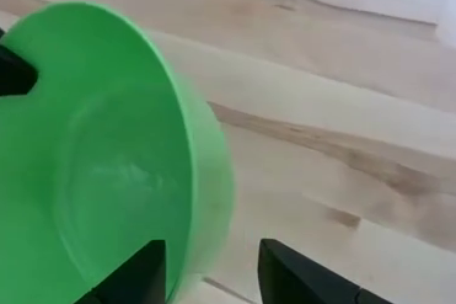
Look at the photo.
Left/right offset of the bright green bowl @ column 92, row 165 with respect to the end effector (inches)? left: 2.1
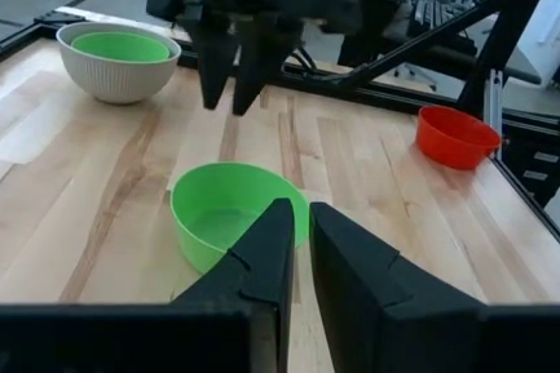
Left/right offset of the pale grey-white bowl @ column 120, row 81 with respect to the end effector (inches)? left: 7.0
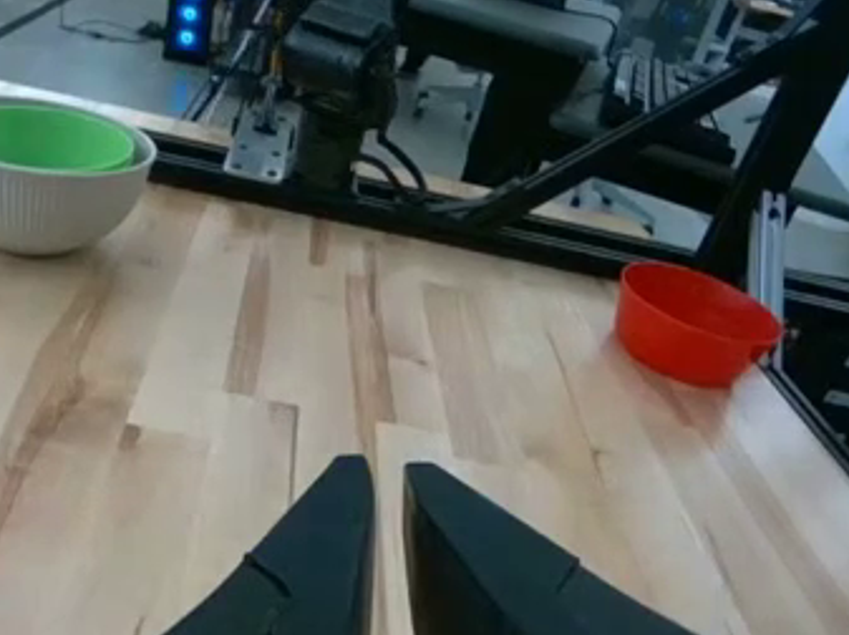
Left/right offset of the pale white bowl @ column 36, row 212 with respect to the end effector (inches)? left: 7.0
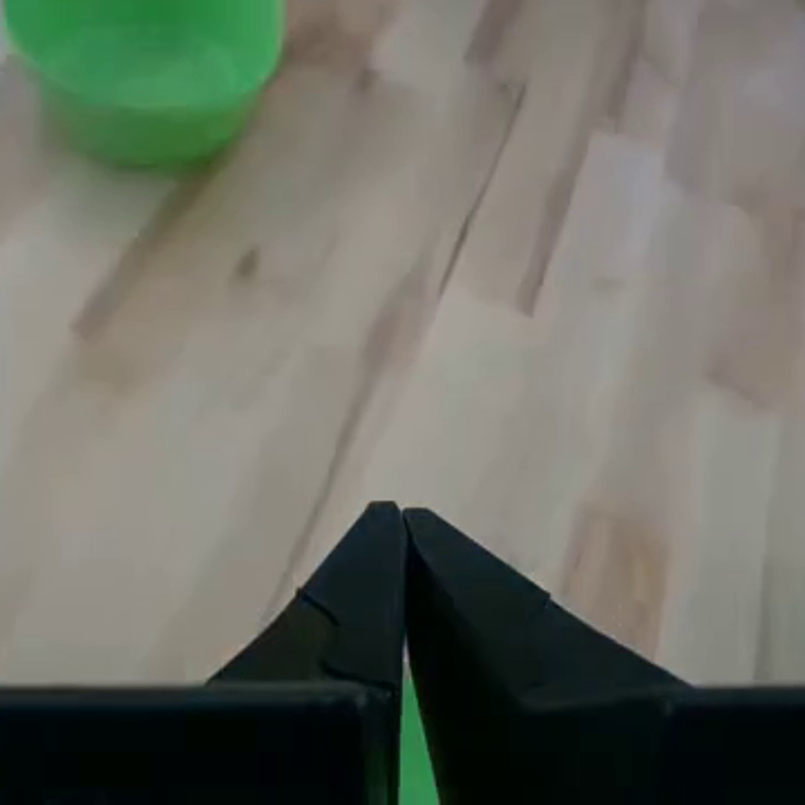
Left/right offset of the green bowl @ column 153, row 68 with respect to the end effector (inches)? left: 3.8
